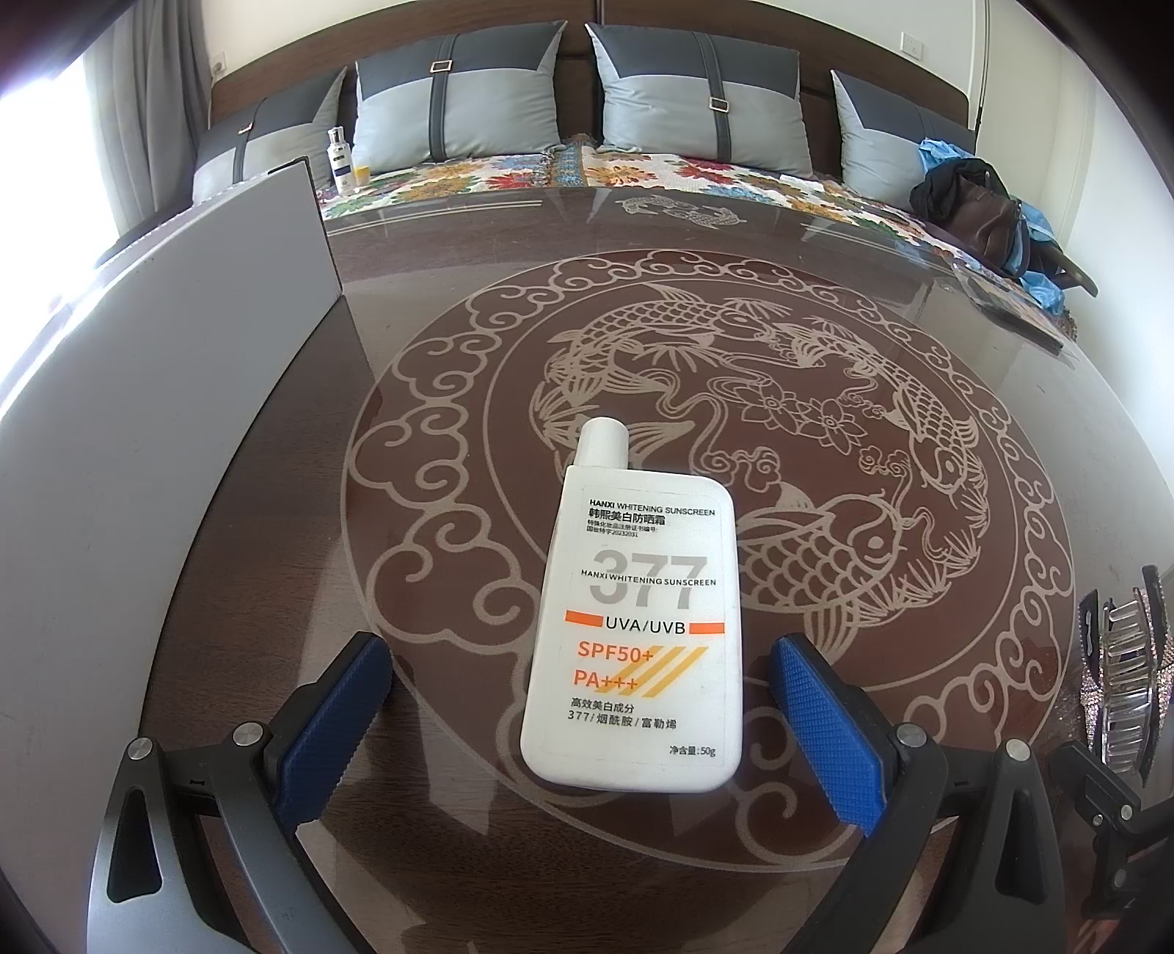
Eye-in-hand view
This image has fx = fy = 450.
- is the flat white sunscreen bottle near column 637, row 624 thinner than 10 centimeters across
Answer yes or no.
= Yes
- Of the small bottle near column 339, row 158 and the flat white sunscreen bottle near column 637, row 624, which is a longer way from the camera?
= small bottle
